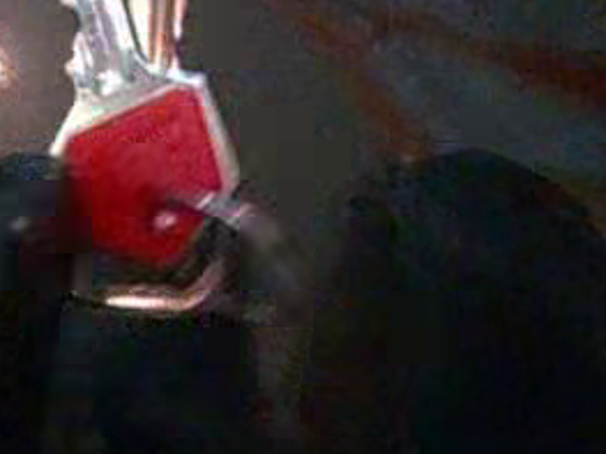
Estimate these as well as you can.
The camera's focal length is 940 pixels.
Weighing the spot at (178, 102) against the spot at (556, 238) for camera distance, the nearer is the spot at (556, 238).
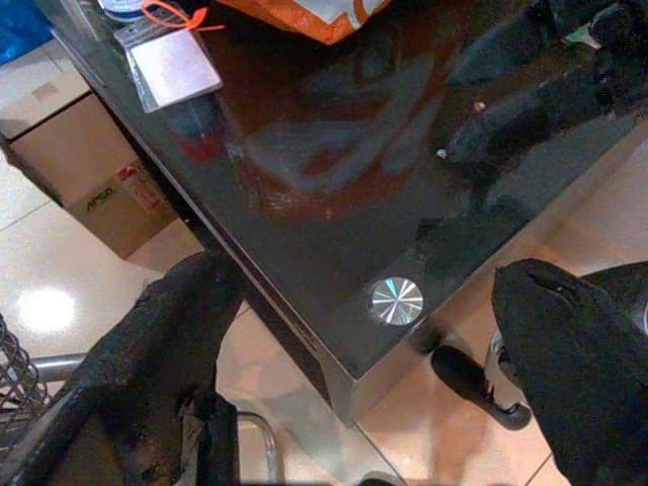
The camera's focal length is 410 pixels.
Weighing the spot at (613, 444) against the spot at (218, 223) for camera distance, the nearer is the spot at (613, 444).
